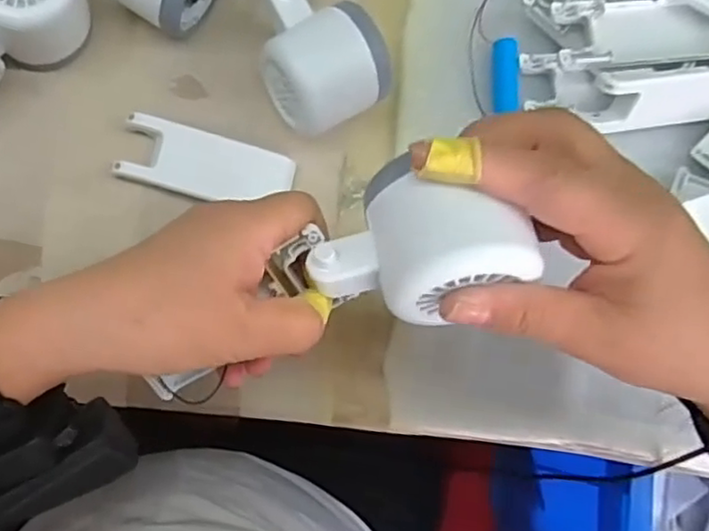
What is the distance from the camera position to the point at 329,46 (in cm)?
35.5

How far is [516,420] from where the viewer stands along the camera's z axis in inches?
16.32

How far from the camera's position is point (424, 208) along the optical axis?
247mm

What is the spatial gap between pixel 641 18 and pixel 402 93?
142 millimetres

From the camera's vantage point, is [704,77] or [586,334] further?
[704,77]

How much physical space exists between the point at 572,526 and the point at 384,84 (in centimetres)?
40.4

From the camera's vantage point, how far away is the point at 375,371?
0.40m

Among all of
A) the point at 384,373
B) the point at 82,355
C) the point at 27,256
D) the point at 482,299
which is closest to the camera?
the point at 82,355

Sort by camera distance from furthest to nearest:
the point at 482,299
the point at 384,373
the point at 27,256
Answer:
the point at 384,373 → the point at 27,256 → the point at 482,299

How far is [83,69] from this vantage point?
37.5cm

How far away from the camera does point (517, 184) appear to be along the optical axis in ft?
0.78

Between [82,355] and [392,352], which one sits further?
[392,352]

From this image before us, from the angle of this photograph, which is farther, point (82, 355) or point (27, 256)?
point (27, 256)

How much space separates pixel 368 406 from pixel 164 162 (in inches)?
7.45

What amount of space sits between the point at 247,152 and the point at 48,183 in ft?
0.39

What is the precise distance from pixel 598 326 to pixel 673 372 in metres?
0.04

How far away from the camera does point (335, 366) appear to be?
39.4 cm

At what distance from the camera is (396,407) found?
15.76 inches

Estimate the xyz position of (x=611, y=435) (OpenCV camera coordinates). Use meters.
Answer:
(0.153, 0.105, 0.428)

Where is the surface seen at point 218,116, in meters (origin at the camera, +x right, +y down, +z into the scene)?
(-0.083, -0.090, 0.391)

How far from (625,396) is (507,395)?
0.07 m

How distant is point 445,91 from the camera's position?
0.43 metres

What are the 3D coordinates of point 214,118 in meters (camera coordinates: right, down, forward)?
(-0.086, -0.088, 0.389)
